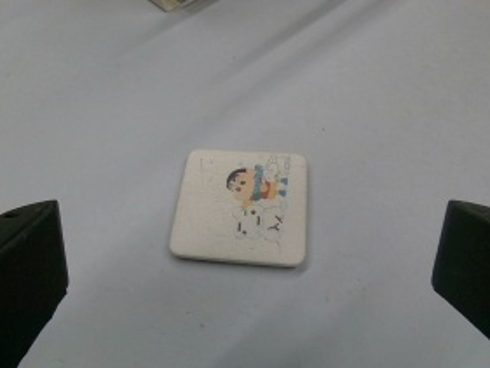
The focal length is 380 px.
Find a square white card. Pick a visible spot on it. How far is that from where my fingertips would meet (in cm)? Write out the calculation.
Where the fingertips would meet: at (253, 234), depth ≈ 11.4 cm
Square white card: at (241, 211), depth ≈ 17.5 cm
Forward = object depth - fingertip depth = 17.5 - 11.4 = 6.1 cm
Right of the fingertips ≈ 0.0 cm
Down from the fingertips ≈ -0.6 cm
Distance = √(forward² + right² + down²) = √(6.1² + 0.0² + (-0.6)²) = 6.1 cm
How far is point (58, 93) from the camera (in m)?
0.228
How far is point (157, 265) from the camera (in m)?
0.168
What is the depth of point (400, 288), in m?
0.155
